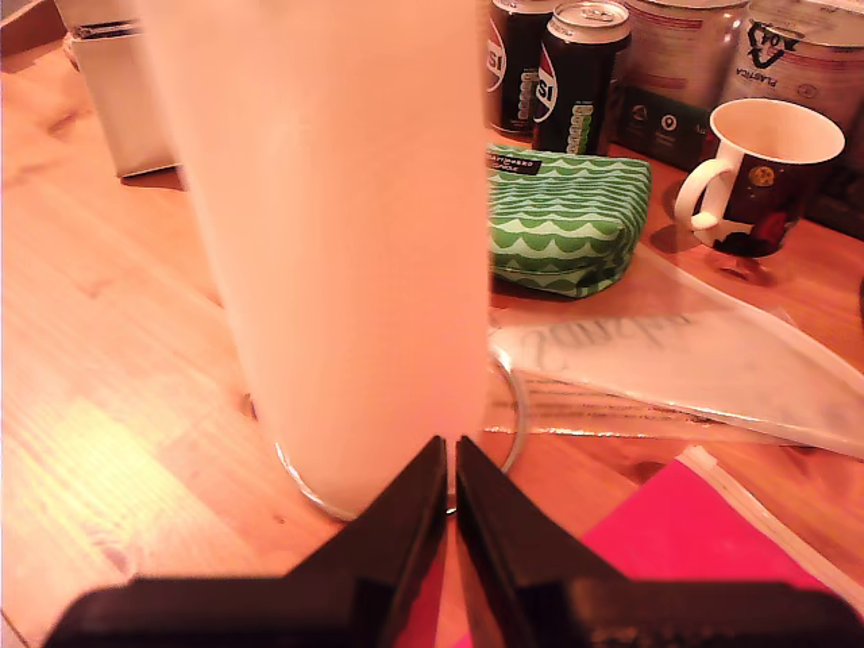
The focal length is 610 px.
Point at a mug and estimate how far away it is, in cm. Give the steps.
Location: (778, 145)
Edges: (727, 252), (789, 102)
Span in the image = √((789 - 727)² + (252 - 102)²) = 162 px
Real span ≈ 10.8 cm
Depth = focal length × real span / span in the image = 610 × 10.8 / 162 = 40.7 cm
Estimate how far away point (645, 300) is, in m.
0.402
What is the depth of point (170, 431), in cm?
33.3
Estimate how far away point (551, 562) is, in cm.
8.1
